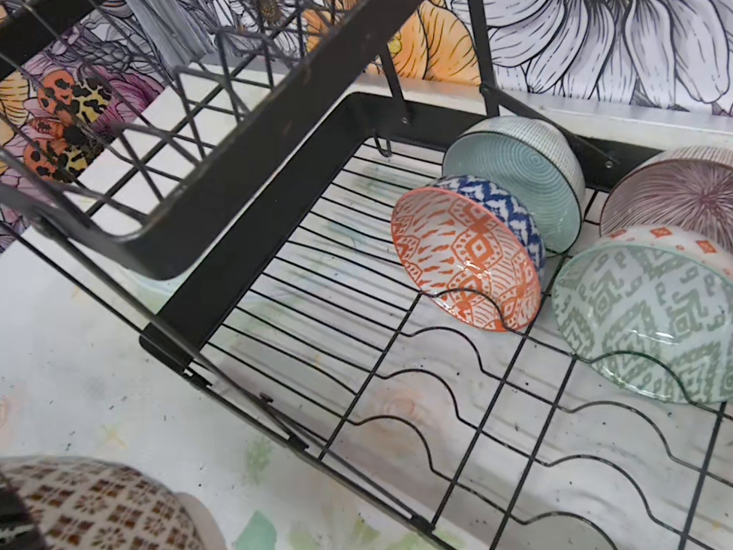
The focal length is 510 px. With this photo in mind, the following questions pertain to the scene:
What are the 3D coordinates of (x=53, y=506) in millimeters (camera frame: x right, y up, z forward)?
(-85, -61, 155)

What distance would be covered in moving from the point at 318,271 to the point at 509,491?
24.2cm

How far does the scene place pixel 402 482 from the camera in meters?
0.336

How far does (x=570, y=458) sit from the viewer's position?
0.282m

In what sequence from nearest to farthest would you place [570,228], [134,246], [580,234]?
[134,246]
[570,228]
[580,234]

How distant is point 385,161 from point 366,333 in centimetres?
18.8

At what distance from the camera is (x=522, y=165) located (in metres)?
0.333

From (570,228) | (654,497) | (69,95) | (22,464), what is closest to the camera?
(22,464)

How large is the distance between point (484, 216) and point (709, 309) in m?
0.159

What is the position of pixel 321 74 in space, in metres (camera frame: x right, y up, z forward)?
(-0.013, 0.063, 0.179)

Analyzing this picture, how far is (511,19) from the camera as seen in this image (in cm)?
49.3

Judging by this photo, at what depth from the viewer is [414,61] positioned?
0.608 m

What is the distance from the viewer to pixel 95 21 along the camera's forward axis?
0.744 metres

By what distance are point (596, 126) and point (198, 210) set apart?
0.433 metres

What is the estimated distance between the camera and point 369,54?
19.2cm

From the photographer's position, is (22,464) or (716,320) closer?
(22,464)

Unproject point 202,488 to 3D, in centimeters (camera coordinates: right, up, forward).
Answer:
(-11.6, -14.8, 39.2)

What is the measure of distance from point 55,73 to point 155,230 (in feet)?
2.273

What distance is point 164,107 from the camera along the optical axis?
0.742 meters

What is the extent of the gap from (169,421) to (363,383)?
0.166m

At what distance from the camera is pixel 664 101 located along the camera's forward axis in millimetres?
460

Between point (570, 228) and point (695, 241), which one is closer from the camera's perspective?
point (695, 241)

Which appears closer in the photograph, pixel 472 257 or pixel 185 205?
pixel 185 205
